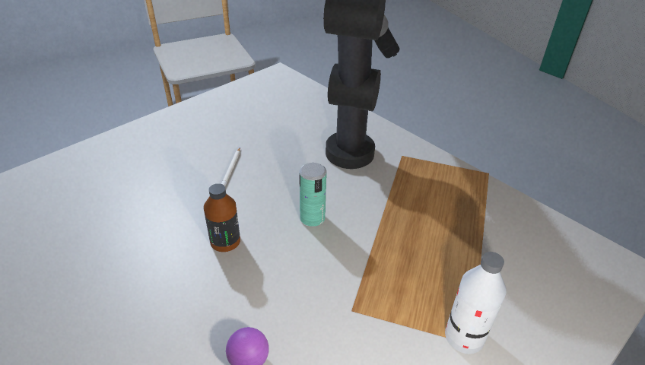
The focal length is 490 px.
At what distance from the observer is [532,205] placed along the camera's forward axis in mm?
1077

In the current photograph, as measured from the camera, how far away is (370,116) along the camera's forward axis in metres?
1.339

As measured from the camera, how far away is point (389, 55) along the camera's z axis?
1407mm

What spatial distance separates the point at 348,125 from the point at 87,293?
62.7 cm

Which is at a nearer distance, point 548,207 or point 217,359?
point 217,359

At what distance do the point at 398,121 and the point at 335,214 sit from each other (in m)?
1.960

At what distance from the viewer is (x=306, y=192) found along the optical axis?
0.952 metres

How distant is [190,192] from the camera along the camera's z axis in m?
1.087

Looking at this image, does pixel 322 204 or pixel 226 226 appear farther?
pixel 322 204

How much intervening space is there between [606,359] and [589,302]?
0.372 feet

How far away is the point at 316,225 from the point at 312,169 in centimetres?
13.0

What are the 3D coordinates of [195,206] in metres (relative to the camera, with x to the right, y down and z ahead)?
(-0.273, 0.052, 1.054)

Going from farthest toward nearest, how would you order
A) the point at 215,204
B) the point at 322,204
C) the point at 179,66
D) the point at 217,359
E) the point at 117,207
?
the point at 179,66 > the point at 117,207 > the point at 322,204 > the point at 215,204 > the point at 217,359

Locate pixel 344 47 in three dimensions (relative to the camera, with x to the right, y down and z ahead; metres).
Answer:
(0.043, -0.267, 0.964)

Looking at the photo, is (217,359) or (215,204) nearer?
(217,359)

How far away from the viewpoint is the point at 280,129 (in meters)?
1.283

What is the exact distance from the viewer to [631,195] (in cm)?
243.3

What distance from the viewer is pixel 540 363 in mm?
791

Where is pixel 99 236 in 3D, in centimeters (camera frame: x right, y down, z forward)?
(-44.9, 10.8, 98.3)

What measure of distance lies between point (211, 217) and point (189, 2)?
1952 millimetres

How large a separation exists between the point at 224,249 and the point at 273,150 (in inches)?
13.38

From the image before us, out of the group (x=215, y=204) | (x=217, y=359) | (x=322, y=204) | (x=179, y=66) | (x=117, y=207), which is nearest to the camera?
(x=217, y=359)

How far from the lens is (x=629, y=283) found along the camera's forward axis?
3.013 feet
